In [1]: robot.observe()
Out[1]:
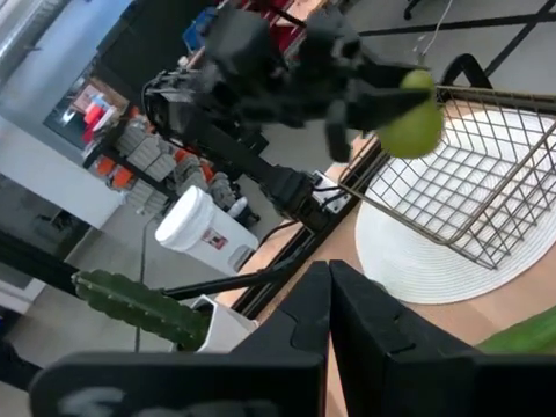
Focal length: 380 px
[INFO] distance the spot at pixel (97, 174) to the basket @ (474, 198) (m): 2.57
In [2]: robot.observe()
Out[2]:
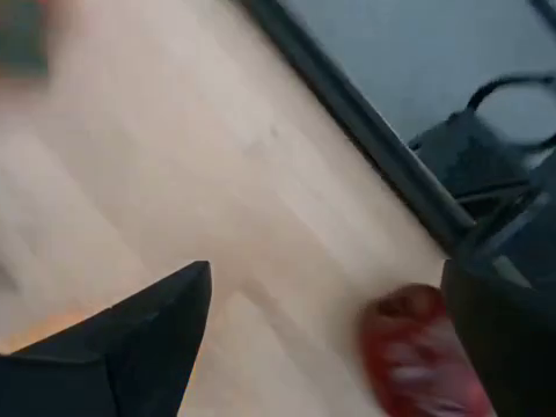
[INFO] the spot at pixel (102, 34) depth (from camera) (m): 0.25
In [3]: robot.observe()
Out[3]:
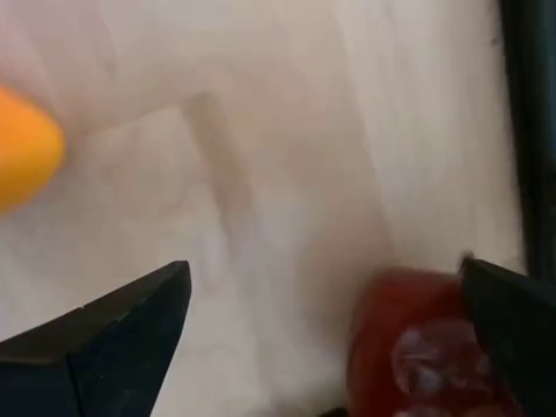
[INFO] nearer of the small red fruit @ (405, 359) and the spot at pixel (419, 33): small red fruit @ (405, 359)
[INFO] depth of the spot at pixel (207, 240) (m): 0.14
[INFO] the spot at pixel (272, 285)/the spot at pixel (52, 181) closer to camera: spot at pixel (52, 181)
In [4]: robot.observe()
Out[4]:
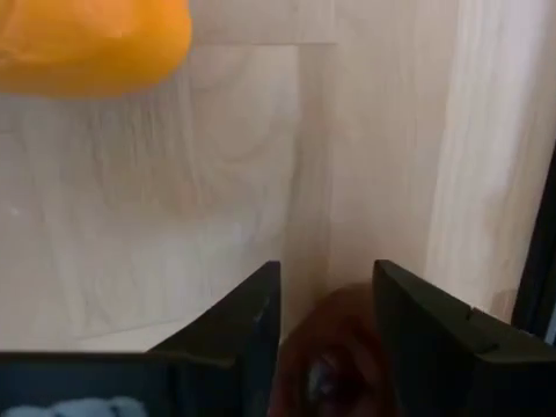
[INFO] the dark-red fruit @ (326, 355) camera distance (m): 0.14
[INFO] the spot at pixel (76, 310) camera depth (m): 0.12
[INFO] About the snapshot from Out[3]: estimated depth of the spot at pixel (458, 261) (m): 0.17
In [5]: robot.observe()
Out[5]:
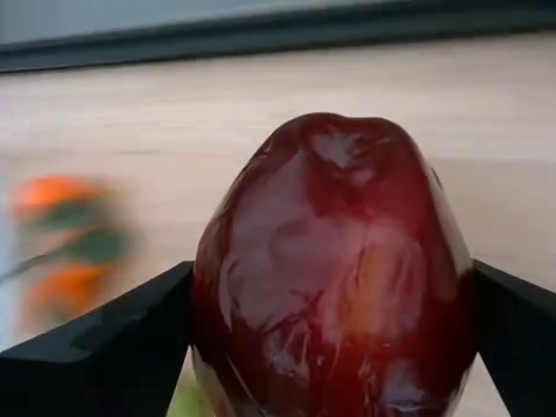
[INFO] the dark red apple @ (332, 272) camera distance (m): 0.07
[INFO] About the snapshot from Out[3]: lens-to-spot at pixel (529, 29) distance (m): 0.13
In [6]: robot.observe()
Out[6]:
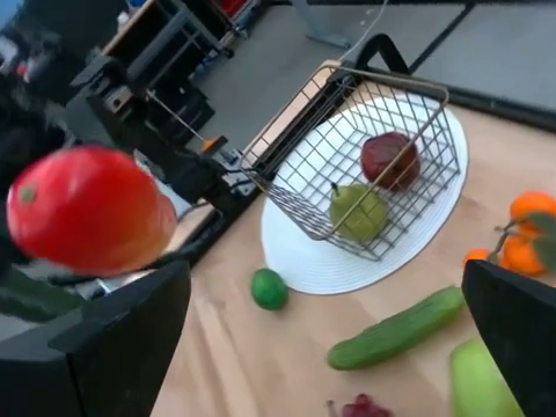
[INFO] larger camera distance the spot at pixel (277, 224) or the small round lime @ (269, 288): spot at pixel (277, 224)
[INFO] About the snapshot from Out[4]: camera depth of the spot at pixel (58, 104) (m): 0.10
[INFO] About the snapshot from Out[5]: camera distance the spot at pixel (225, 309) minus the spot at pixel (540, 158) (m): -0.11
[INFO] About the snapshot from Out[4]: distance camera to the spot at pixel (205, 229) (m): 0.13
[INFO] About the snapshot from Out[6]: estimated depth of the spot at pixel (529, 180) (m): 0.41
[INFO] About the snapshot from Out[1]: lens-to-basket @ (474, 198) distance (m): 0.56
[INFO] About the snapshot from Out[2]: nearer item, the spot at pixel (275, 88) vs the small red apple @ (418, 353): small red apple @ (418, 353)
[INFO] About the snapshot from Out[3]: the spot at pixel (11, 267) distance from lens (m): 0.13
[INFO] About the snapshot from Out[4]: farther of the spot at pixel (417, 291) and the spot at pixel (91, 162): spot at pixel (91, 162)
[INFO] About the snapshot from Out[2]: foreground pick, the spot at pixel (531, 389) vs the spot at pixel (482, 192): spot at pixel (531, 389)
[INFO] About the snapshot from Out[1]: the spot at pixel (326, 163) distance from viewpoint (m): 2.72
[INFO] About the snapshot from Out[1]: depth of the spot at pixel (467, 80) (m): 0.75
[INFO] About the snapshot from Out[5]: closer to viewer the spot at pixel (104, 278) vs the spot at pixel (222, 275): spot at pixel (222, 275)
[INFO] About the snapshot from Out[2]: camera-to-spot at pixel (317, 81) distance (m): 0.25
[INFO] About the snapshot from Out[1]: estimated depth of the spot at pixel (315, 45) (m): 0.38
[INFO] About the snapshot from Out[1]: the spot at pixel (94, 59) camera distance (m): 4.46
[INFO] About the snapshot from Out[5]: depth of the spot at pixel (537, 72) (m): 0.18
